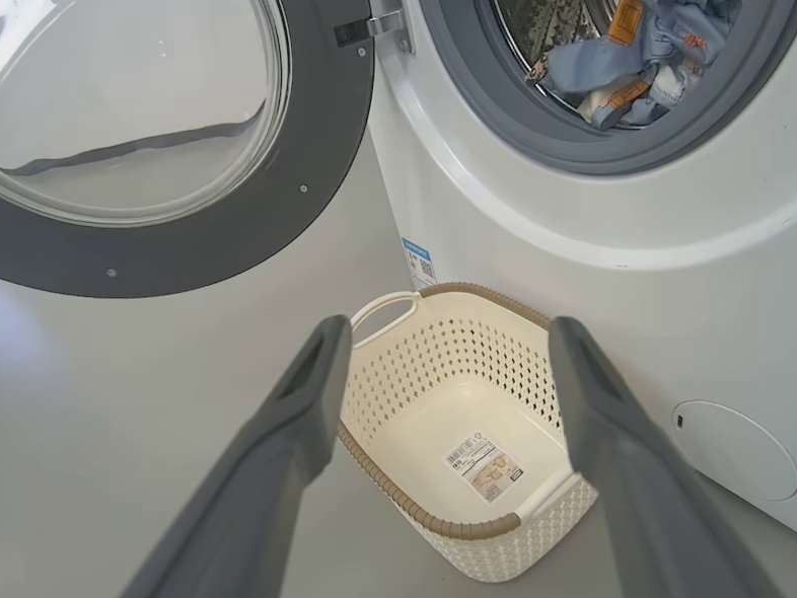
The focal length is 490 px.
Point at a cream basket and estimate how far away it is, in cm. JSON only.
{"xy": [449, 420], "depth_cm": 57.6}
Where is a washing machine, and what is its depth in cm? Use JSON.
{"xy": [102, 62], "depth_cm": 38.3}
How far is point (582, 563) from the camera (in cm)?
41.8
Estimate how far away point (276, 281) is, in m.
0.915
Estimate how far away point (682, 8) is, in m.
0.376
